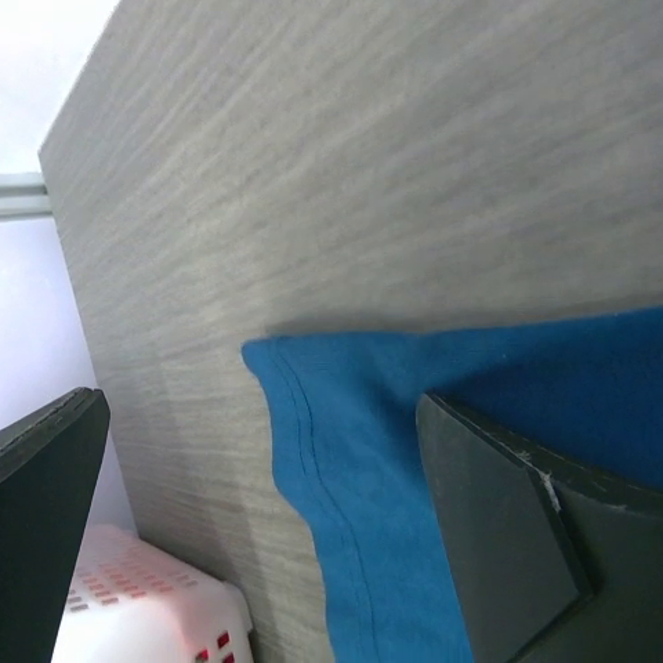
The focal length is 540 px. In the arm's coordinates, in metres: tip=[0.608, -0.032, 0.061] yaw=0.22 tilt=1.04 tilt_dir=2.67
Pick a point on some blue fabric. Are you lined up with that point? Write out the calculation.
Blue fabric: pixel (615, 390)
Going straight down, the gripper lands at: (343, 375)
Error right in the picture ~ 0.073 m
Error up in the picture ~ 0.018 m (measured in the arm's xy plane; from this camera angle, the point appears below the landing spot)
Picture right, in the arm's axes = (cos(yaw), sin(yaw)) = (cos(0.22), sin(0.22)) = (0.976, 0.218)
Picture up, in the arm's axes = (-sin(yaw), cos(yaw)) = (-0.218, 0.976)
Move = error right * picture right + error up * picture up = 0.073 * (0.976, 0.218) + 0.018 * (-0.218, 0.976) = (0.067, 0.033) m
Goal = tip + move = (0.608, -0.032) + (0.067, 0.033) = (0.675, 0.001) m
Distance to move = sqrt(0.067**2 + 0.033**2) = 0.075 m
Lined up (within 0.02 m)? 0.075 >= 0.02, so no
